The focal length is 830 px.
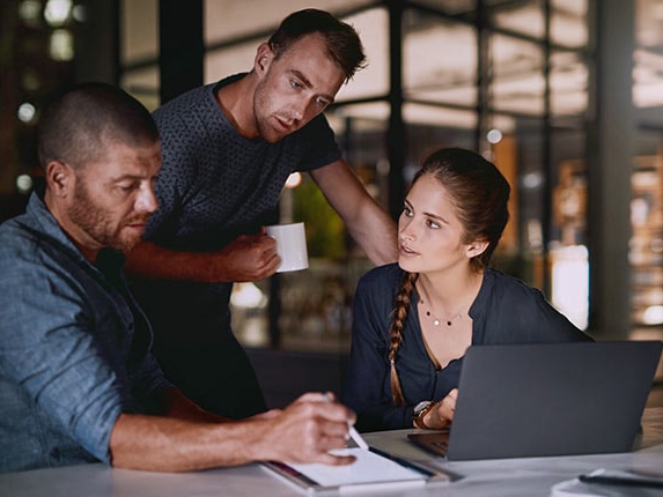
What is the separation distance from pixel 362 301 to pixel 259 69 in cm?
74

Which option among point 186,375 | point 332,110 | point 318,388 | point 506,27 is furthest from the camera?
point 506,27

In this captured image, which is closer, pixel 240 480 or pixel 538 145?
pixel 240 480

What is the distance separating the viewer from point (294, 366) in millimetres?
6957

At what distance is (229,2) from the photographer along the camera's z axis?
353 centimetres

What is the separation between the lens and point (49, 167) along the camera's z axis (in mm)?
1753

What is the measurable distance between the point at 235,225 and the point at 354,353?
538 mm

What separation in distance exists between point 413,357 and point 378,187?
2.80 metres

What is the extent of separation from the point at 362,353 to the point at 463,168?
597 millimetres

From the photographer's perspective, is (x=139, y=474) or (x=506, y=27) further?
(x=506, y=27)

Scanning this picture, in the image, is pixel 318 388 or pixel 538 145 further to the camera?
pixel 538 145

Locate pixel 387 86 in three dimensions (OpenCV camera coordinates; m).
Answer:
(0.31, -0.92, 4.69)

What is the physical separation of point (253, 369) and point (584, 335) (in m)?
1.11

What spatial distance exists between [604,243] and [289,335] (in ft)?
11.1

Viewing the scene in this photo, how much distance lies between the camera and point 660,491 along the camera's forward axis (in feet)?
4.03

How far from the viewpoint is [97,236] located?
1.80 meters

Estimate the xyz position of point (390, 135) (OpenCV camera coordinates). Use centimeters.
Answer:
(35, -68, 500)

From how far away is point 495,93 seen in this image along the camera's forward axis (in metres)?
8.50

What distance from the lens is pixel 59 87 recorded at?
2500 millimetres

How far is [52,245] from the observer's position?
165 centimetres

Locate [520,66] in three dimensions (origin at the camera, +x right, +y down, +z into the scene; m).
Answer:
(1.93, -1.87, 8.54)

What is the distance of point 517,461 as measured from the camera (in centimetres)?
147

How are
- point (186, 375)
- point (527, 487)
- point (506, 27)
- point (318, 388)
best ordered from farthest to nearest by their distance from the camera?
point (506, 27) → point (318, 388) → point (186, 375) → point (527, 487)
